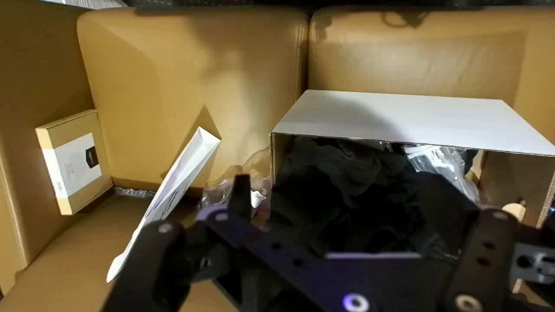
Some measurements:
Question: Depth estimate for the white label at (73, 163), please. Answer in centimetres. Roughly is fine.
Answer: 79 cm

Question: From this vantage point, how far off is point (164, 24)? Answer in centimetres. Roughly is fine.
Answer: 74 cm

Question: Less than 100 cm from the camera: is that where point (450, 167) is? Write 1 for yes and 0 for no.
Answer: 1

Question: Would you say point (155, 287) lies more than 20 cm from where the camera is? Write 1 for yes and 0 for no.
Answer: 0

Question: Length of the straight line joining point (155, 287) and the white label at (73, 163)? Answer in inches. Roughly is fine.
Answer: 34 in

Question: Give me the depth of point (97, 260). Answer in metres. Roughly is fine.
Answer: 0.71 m

